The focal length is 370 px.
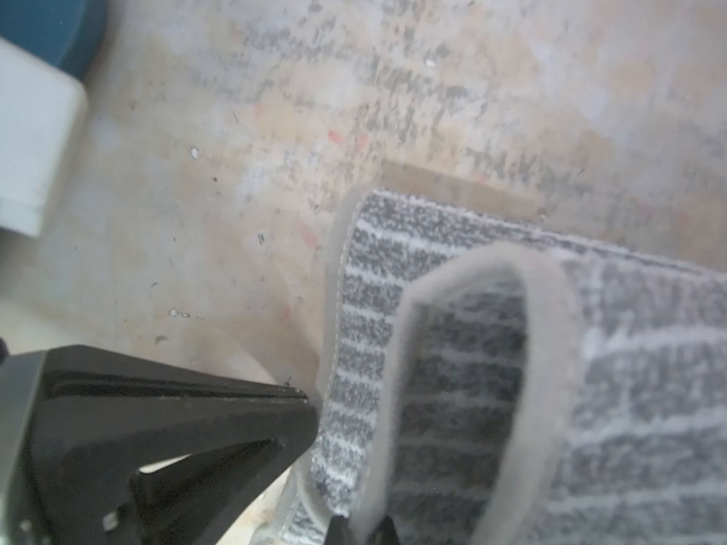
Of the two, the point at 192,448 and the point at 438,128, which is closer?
the point at 192,448

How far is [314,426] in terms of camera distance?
0.128 metres

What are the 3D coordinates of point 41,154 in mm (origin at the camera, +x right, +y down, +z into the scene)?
(-62, -21, 74)

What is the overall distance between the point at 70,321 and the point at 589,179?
0.230 metres

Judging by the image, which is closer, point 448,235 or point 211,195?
point 448,235

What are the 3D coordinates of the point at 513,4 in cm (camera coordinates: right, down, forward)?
(5.0, -8.3, 12.8)

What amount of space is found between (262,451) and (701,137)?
165 millimetres

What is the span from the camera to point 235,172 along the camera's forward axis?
156 mm

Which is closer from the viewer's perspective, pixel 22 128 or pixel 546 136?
pixel 22 128

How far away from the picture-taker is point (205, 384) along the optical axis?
108 mm

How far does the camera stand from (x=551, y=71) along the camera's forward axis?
12.4cm

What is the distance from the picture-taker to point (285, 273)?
150 millimetres

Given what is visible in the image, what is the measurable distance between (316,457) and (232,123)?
0.127 m

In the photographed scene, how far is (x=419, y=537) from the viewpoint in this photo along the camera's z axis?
8.8 cm

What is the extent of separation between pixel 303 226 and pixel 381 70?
0.060 metres

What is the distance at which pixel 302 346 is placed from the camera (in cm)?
14.7

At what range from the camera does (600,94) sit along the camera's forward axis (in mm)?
120
